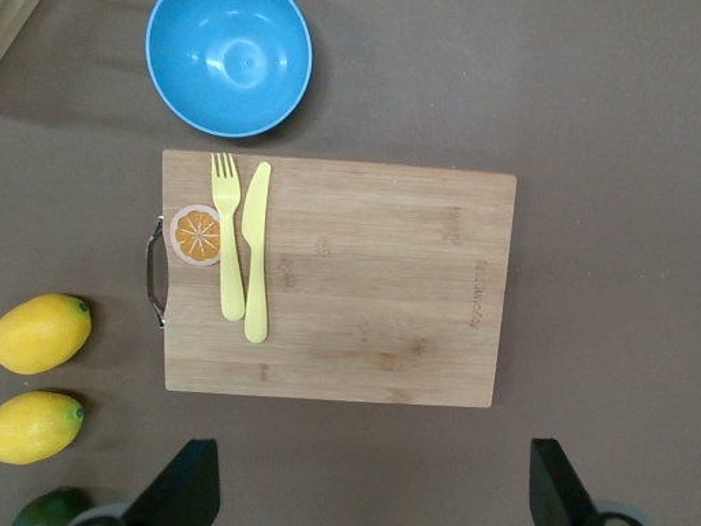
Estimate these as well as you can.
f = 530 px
As shown by the wrist cam, the gripper reaches the yellow fork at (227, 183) in aim by moving up.
In the wrist camera view, aligning the jaws with the orange at (196, 223) takes a move of 187 millimetres to the left and 59 millimetres up.
The lateral shift required before the jaws line up with the yellow fork is 156 millimetres to the left.
From the fingertips, the distance to the cutting board at (387, 254) comes to 348 millimetres.
Ignoring sideways offset, the orange at (196, 223) is ahead of the fingertips along the gripper's pointing direction by 331 millimetres.
